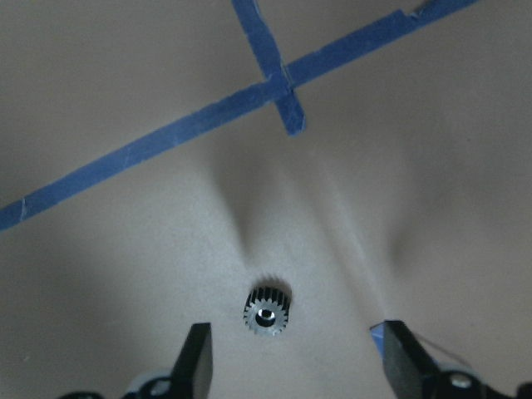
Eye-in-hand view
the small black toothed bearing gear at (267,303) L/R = Left
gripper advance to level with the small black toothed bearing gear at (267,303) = 2.2 centimetres
